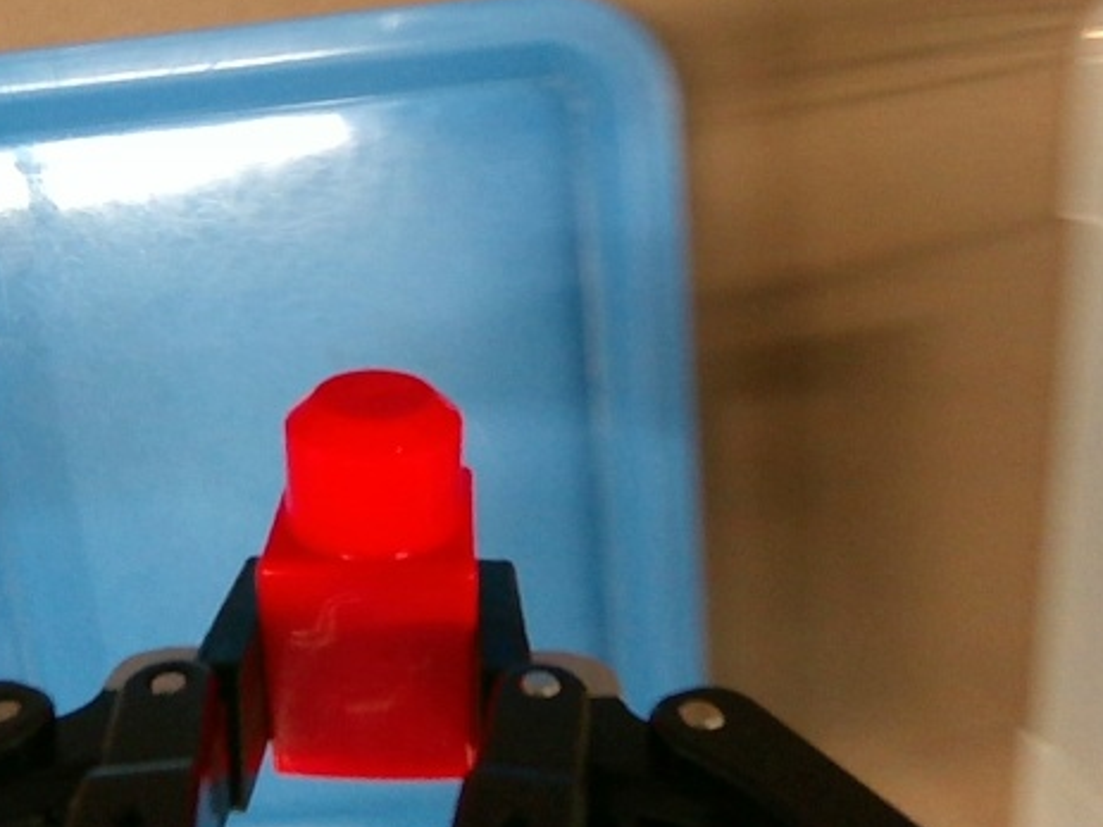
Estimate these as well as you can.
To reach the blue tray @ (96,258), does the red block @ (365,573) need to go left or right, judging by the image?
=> left
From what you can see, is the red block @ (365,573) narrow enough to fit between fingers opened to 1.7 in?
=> yes
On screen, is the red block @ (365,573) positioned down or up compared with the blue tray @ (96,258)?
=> down
